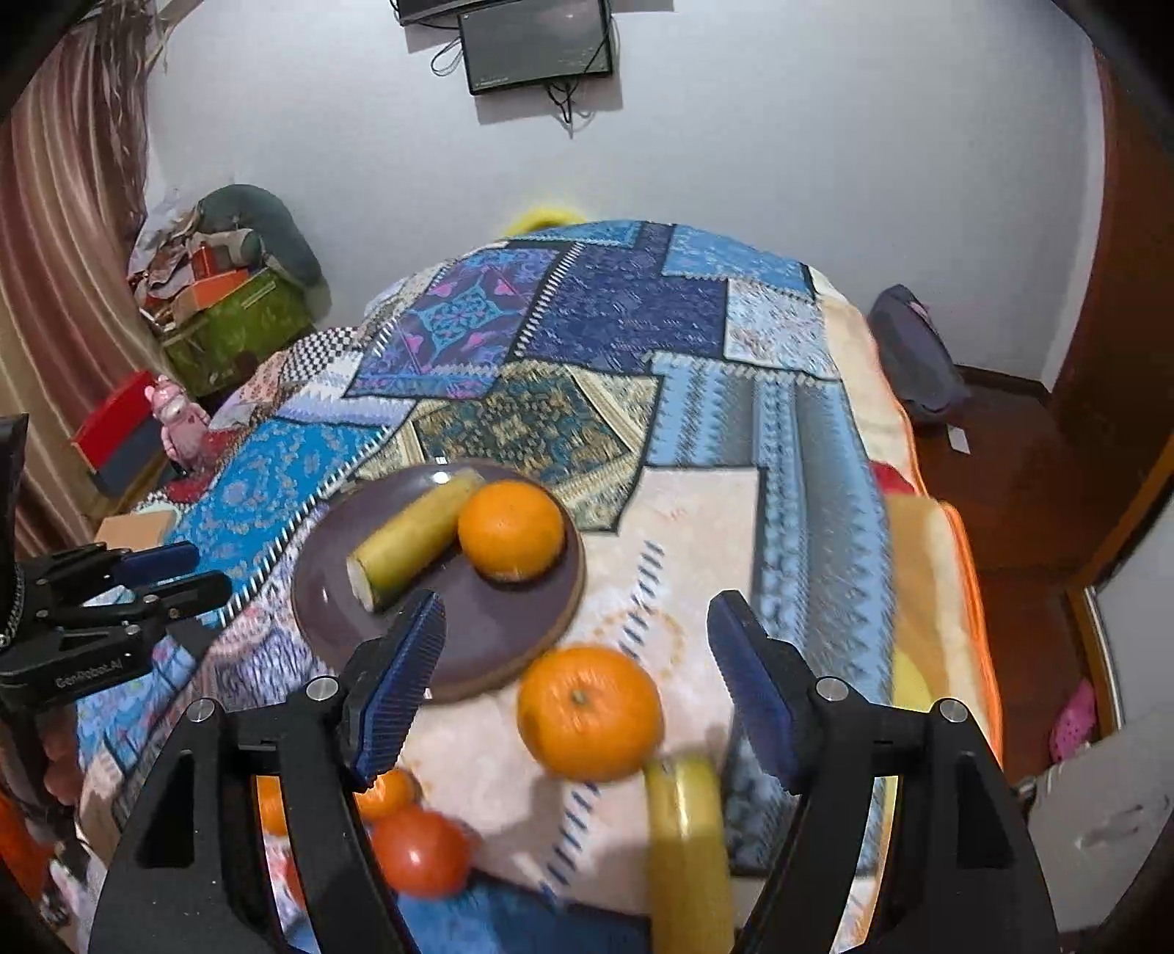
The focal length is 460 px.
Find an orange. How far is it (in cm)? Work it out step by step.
Pixel: (512, 530)
Edges: (476, 491), (549, 570)
Apparent size = sqrt((549 - 476)**2 + (570 - 491)**2) = 108 px
Physical size ~ 6.5 cm
Distance = focal length * physical size / apparent size = 460 * 6.5 / 108 = 27.7 cm
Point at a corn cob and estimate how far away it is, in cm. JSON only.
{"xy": [412, 540], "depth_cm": 26.4}
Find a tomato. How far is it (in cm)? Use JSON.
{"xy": [423, 852], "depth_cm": 13.1}
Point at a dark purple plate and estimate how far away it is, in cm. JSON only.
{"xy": [507, 624], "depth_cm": 25.2}
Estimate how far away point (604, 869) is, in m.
0.150
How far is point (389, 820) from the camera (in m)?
0.143
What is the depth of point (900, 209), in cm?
92.7
